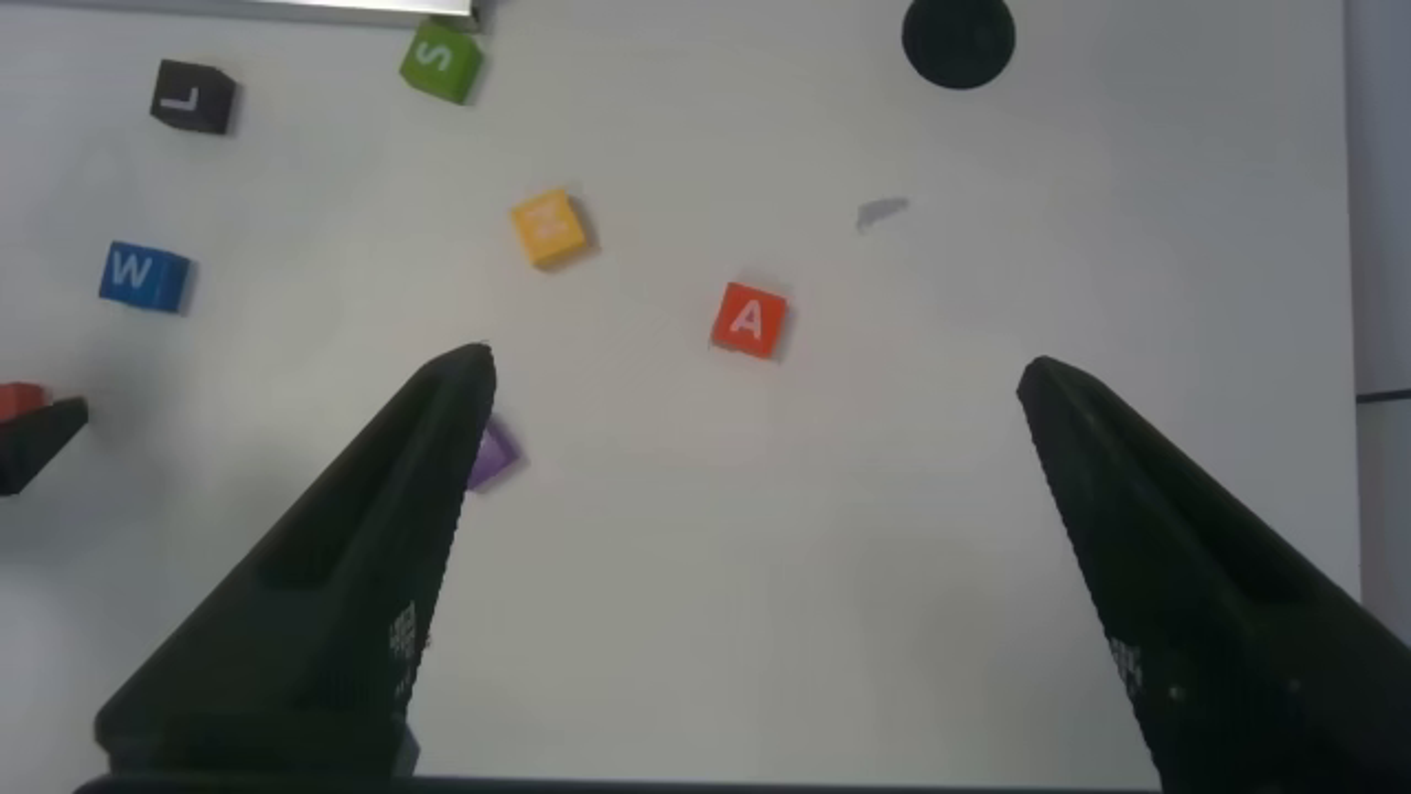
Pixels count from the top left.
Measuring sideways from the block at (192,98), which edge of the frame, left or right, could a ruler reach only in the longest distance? Right.
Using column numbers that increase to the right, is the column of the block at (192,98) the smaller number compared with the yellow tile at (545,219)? Yes.
